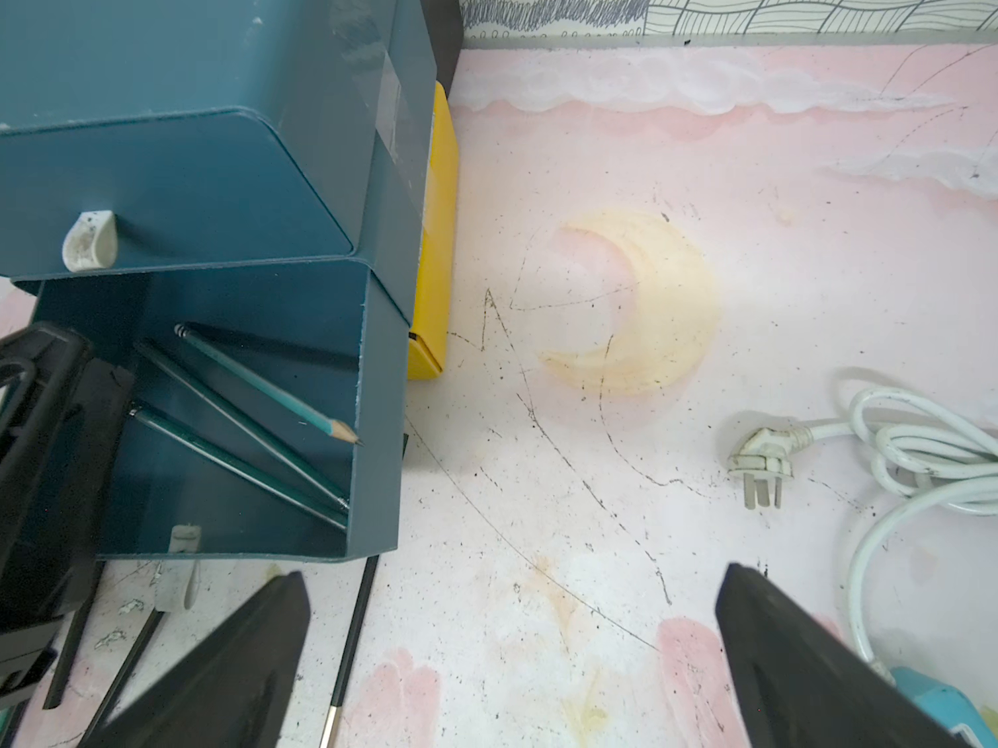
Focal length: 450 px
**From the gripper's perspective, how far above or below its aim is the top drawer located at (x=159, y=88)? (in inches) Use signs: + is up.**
+3.6

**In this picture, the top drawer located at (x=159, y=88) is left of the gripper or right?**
left

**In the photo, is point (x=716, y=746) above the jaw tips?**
No

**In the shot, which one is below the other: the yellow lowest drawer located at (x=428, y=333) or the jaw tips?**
The jaw tips

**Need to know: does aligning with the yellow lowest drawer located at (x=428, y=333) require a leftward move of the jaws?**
Yes

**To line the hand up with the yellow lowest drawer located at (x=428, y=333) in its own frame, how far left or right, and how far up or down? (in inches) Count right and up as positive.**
[-2.1, -1.5]

